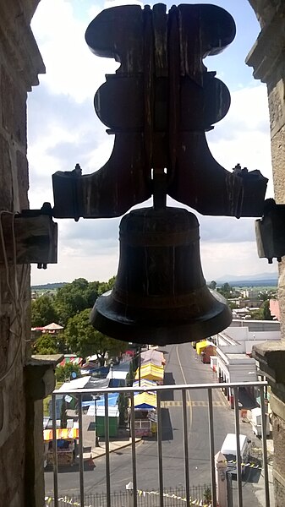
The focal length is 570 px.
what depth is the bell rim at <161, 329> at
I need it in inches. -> Maybe 120.5 in.
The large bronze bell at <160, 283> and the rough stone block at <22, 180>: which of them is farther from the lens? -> The rough stone block is farther.
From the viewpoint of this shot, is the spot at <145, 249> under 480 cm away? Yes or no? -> Yes
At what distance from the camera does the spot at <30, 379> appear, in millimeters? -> Close to 4019 mm.
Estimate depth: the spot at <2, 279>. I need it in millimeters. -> Its depth is about 3613 mm.
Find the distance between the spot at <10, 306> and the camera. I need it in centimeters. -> The camera is 375.0 cm from the spot at <10, 306>.
